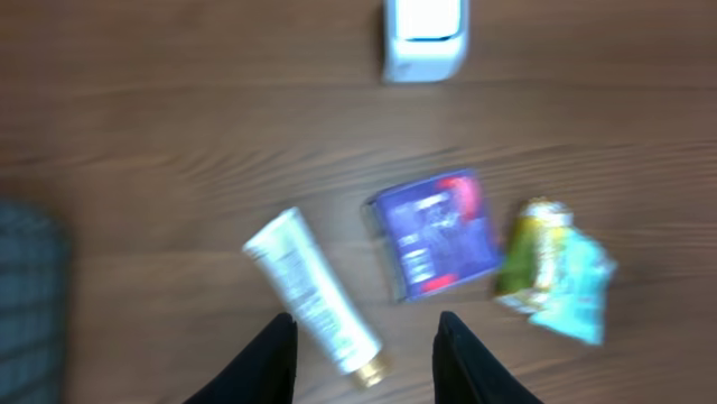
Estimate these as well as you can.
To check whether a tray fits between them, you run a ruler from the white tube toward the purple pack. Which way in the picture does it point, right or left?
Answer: right
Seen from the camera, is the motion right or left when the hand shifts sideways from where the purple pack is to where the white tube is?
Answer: left
